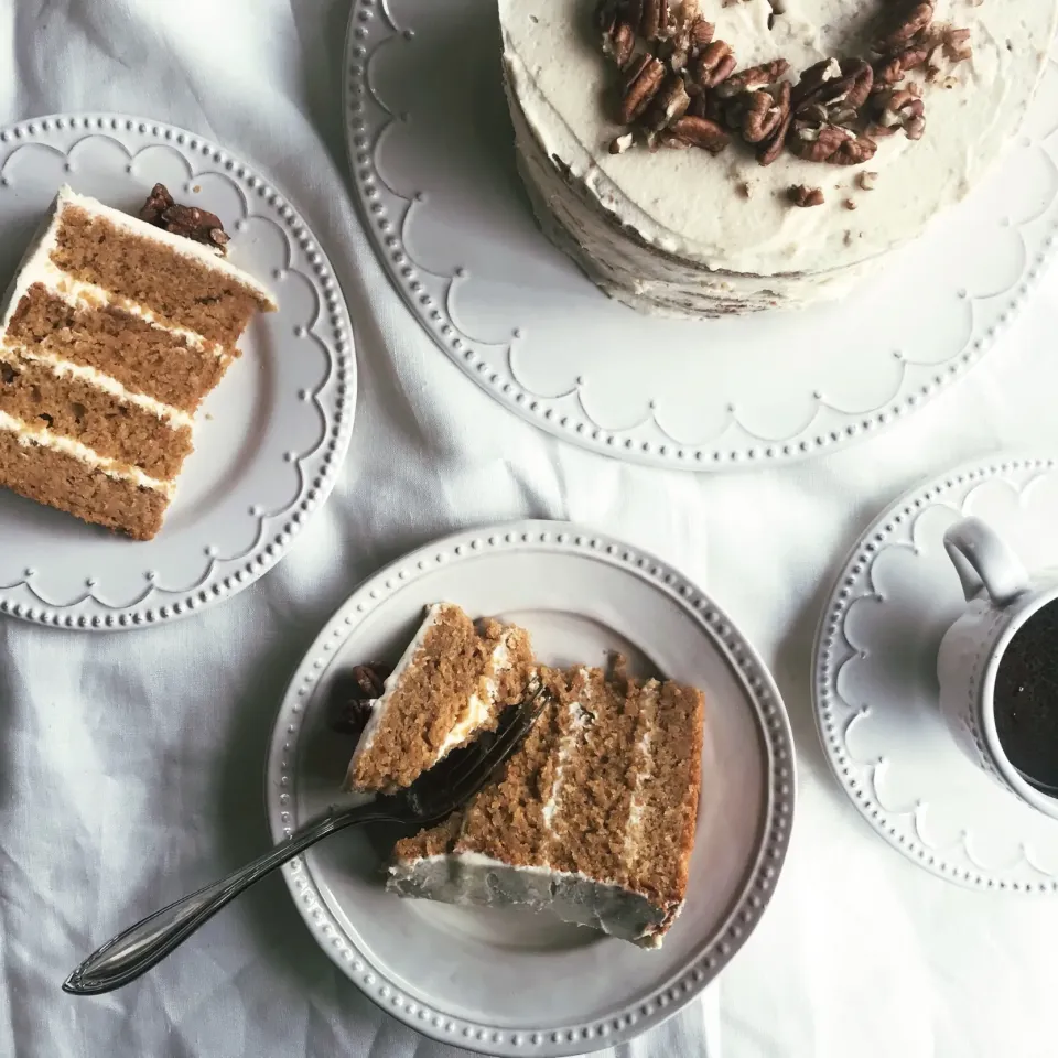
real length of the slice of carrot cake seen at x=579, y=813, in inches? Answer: 4.4 in.
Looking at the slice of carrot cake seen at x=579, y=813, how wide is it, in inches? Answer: 3.1 in.
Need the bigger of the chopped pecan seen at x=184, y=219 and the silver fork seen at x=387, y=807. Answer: The silver fork.
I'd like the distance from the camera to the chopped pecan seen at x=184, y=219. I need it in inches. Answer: 18.1 in.
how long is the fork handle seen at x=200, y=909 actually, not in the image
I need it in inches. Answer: 4.6 in.
